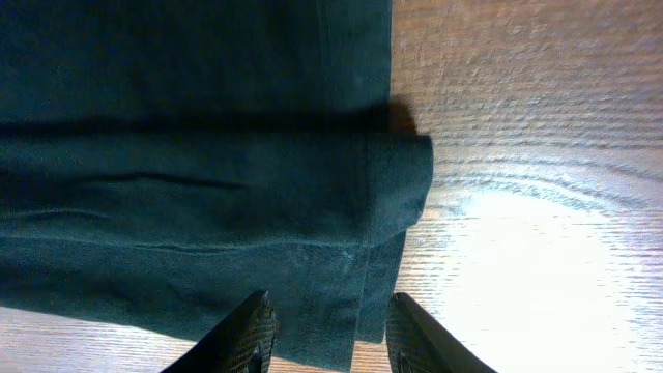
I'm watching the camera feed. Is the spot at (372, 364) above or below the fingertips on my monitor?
below

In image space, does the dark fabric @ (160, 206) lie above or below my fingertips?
above

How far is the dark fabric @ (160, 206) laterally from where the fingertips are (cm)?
7.1 to the left

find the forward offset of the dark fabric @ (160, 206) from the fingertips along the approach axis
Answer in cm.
5.3

